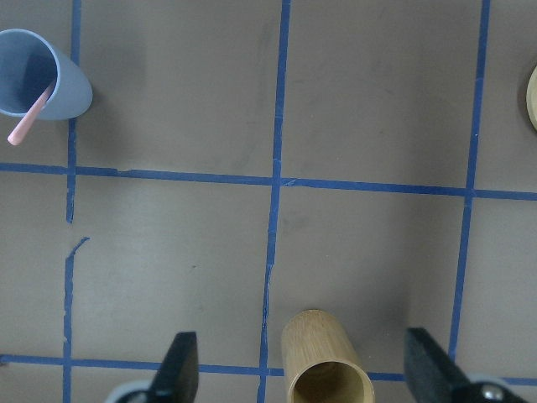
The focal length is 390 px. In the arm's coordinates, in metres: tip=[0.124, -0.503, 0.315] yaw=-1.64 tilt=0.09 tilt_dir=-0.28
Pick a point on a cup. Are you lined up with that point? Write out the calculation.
Cup: pixel (42, 75)
Where the gripper would land: (276, 244)
Offset right in the image ≈ -0.257 m
Offset up in the image ≈ 0.198 m
Image right, in the arm's axes = (cos(yaw), sin(yaw)) = (cos(-1.64), sin(-1.64)) = (-0.069, -0.998)
Image up, in the arm's axes = (-sin(yaw), cos(yaw)) = (0.998, -0.069)
Move = offset right * image right + offset up * image up = -0.257 * (-0.069, -0.998) + 0.198 * (0.998, -0.069) = (0.215, 0.243) m
Goal = tip + move = (0.124, -0.503) + (0.215, 0.243) = (0.339, -0.260) m
Length of the move = sqrt(0.215^2 + 0.243^2) = 0.324 m
Lined up (within 0.02 m)? 0.324 >= 0.02, so no
